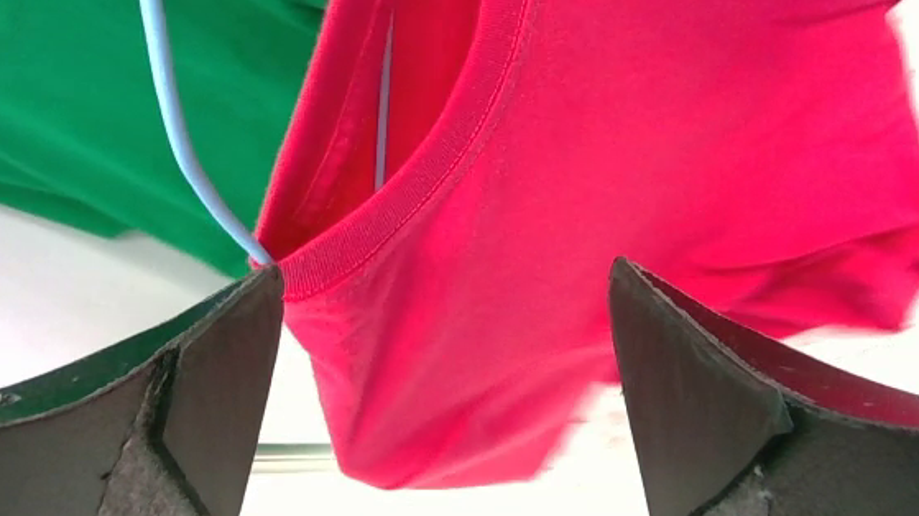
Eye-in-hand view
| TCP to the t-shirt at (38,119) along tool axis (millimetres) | 262 |
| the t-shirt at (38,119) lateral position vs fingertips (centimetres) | left: 29.9 |
